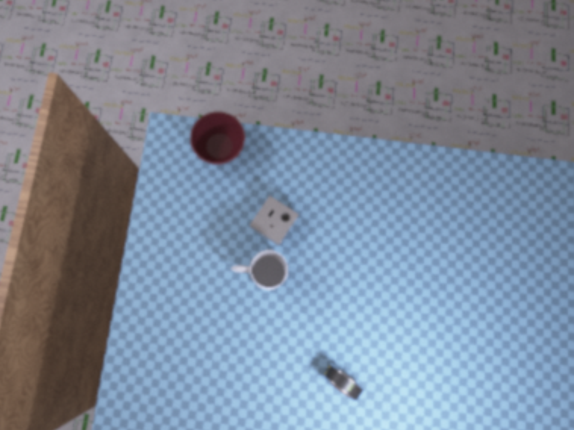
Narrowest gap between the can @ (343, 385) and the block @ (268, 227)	27.3 centimetres
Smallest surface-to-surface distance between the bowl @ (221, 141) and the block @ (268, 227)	11.5 centimetres
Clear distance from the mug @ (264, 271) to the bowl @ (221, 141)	21.8 centimetres
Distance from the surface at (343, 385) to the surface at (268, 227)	36.0 centimetres
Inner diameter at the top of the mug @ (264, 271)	7.5 centimetres
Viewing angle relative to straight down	10°
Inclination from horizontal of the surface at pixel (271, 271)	0°
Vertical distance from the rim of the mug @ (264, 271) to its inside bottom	9.5 centimetres
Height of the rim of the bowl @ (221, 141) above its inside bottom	6.6 centimetres
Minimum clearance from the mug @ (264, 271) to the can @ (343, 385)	19.2 centimetres
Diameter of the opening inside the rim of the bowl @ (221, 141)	11.8 centimetres
